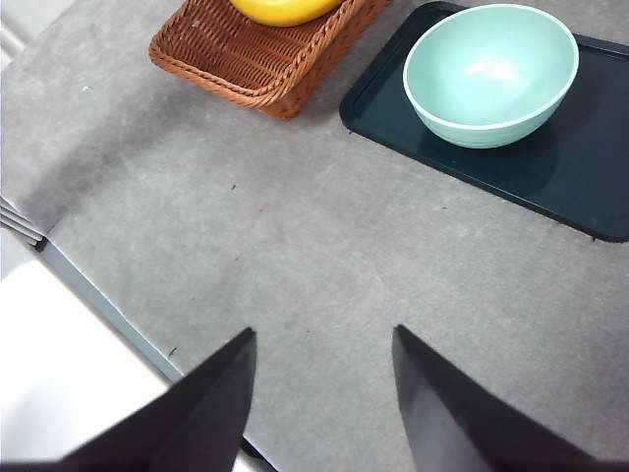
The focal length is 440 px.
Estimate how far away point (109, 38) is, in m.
0.607
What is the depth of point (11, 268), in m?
0.468
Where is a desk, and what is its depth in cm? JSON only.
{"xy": [295, 265], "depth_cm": 36.7}
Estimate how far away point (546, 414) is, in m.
0.271
